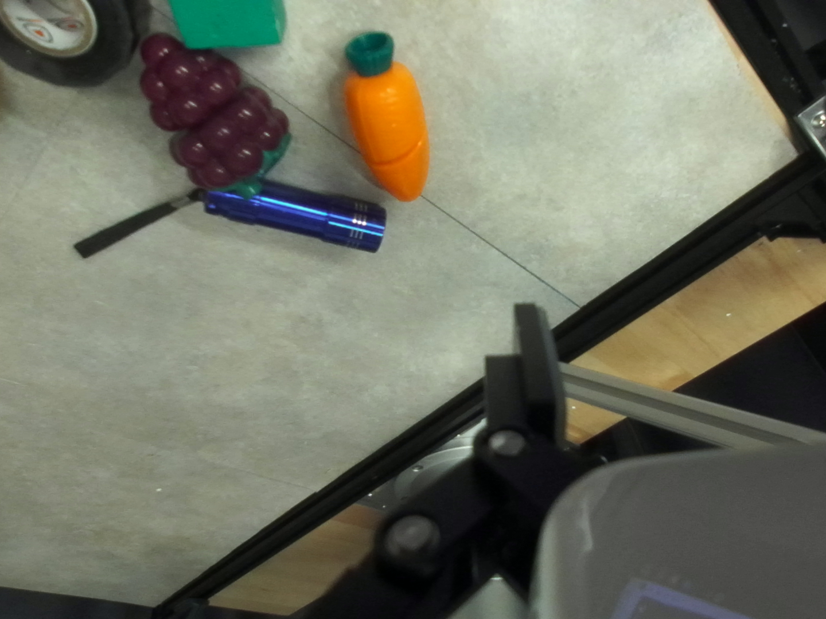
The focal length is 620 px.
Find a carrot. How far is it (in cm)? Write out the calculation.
Position in the image: (388, 125)
Opposite edges: (365, 33), (407, 201)
Span in pixels = sqrt((407 - 365)**2 + (201 - 33)**2) = 173 px
True span ~ 7.9 cm
Depth = focal length * true span / span in pixels = 620 * 7.9 / 173 = 28.3 cm
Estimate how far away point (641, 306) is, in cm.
40.7
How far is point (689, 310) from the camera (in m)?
0.447
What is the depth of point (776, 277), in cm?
43.4
